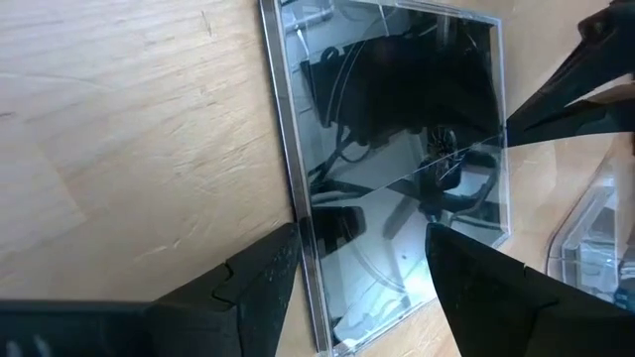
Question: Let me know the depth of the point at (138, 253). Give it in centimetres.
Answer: about 7.6 cm

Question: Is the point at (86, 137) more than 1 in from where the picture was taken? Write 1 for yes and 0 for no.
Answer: 1

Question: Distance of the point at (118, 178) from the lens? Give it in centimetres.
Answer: about 7.2 cm

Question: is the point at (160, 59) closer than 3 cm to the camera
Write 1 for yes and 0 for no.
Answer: 0

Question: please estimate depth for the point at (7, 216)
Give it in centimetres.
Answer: about 6.1 cm

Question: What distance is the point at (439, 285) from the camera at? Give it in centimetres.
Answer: about 9.4 cm

